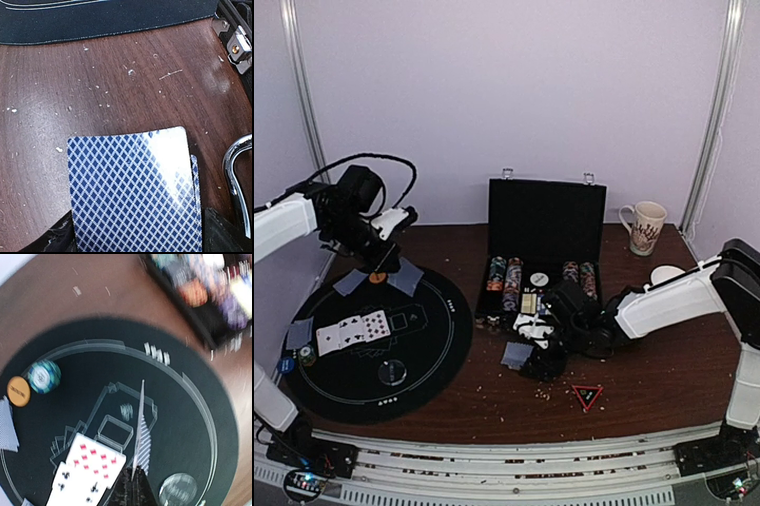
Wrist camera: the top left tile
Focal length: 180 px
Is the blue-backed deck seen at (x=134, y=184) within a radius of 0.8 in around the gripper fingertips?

No.

